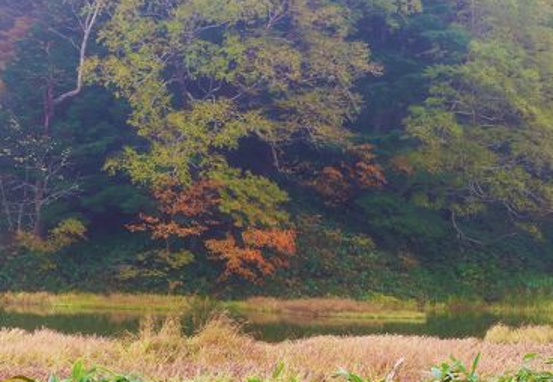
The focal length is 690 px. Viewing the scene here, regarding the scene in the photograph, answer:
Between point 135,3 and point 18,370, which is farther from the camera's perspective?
point 135,3

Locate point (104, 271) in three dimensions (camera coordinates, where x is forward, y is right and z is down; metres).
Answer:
(25.35, -6.27, 2.90)

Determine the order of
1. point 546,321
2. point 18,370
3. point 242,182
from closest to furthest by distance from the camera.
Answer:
1. point 18,370
2. point 546,321
3. point 242,182

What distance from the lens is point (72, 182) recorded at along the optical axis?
2744 centimetres

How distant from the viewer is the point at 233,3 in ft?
85.0

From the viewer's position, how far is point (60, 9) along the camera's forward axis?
31.9 m

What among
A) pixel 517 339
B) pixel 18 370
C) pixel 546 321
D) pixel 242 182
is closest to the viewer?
pixel 18 370

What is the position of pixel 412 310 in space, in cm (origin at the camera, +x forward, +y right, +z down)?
(2444, 474, 413)

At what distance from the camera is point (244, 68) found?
26856 mm

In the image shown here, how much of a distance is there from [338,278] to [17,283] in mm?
11671

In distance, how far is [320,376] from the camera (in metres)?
6.69

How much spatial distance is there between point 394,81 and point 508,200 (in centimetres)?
723

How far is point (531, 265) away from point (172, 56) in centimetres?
1734

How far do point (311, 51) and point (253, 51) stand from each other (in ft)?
7.97

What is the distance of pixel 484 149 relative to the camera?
28.5 metres

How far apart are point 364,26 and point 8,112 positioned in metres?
17.0

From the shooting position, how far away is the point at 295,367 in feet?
23.6

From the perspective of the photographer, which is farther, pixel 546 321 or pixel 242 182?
pixel 242 182

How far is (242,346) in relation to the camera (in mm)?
10574

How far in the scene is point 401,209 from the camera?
28756 millimetres

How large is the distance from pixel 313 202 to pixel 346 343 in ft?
66.1

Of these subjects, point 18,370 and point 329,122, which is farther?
point 329,122

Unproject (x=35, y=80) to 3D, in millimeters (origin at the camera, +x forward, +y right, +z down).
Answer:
(29603, -10488, -4808)
